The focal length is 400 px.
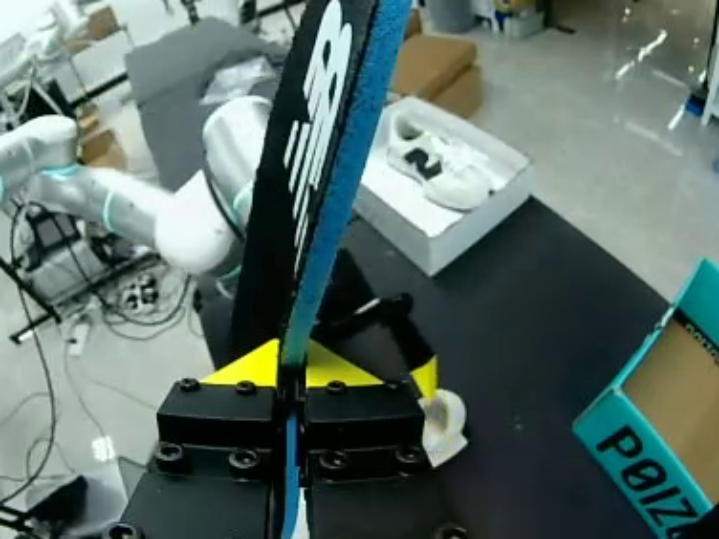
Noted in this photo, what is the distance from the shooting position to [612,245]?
1603 mm

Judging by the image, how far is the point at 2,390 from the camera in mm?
1484

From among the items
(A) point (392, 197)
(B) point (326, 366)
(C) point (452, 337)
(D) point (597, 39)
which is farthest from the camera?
(D) point (597, 39)

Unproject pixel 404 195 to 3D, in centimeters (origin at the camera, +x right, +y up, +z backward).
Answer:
(9.8, 15.5, -85.8)

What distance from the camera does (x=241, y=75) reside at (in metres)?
1.347

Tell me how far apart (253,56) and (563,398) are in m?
1.551

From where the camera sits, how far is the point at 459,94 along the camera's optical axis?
7.006 ft

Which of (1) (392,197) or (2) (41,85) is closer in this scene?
(1) (392,197)

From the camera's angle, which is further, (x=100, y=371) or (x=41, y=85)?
(x=41, y=85)

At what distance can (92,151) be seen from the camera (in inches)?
91.59

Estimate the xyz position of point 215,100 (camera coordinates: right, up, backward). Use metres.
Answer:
(-0.522, 0.614, -1.320)

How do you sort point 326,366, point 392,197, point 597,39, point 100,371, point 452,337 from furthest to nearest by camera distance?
1. point 597,39
2. point 100,371
3. point 392,197
4. point 452,337
5. point 326,366

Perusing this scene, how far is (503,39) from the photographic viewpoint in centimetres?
295.6

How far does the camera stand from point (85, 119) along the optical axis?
3.207 m

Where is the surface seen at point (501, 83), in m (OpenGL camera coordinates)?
(1.053, 1.252, -2.523)

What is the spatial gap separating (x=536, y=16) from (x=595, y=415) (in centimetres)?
365.3

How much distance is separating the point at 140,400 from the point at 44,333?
0.834 metres

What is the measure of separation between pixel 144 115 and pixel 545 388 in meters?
1.626

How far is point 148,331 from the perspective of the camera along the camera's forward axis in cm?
166.3

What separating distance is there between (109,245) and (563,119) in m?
2.767

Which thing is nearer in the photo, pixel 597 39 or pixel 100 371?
pixel 100 371

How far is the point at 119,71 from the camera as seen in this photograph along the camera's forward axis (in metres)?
3.707

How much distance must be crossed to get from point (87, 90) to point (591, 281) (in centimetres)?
508.9
